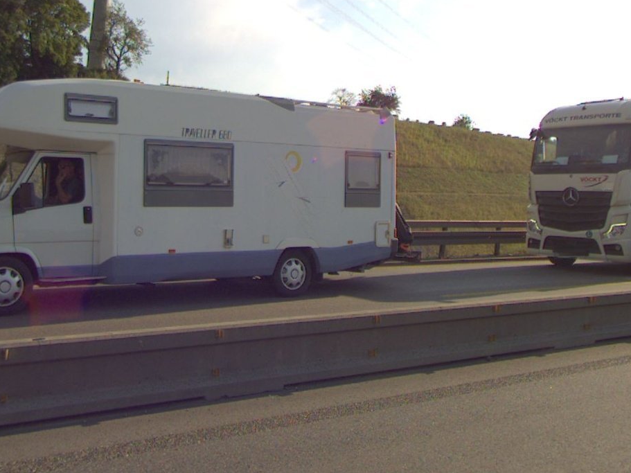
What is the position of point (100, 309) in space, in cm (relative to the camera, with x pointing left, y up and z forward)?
(258, -83, 793)

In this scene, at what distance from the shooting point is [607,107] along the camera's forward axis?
1517cm

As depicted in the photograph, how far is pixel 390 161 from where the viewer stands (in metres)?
11.1

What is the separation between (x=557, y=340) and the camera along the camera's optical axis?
734cm

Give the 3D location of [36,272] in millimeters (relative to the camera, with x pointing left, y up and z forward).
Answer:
(3331, -416, 7825)

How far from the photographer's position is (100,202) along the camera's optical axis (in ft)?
26.8

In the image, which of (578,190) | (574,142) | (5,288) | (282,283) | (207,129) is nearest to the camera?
(5,288)

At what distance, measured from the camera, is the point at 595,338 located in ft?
25.2

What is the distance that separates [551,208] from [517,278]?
3939 millimetres

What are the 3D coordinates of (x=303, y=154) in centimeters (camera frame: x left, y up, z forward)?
(19, 115, 995)

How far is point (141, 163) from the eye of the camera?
8.27 metres

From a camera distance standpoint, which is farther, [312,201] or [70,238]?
[312,201]

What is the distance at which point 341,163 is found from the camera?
10.3 metres

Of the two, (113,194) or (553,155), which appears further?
(553,155)

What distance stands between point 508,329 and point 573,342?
2.60 ft

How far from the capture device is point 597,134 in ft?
56.7

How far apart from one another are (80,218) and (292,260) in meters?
3.24

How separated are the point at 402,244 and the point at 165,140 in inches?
187

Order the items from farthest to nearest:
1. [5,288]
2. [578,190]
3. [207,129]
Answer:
[578,190] → [207,129] → [5,288]

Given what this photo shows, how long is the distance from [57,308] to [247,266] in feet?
8.93

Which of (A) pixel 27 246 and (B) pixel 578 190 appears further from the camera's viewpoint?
(B) pixel 578 190

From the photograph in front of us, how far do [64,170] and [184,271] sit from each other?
6.58 ft

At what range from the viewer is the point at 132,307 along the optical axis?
8273 mm
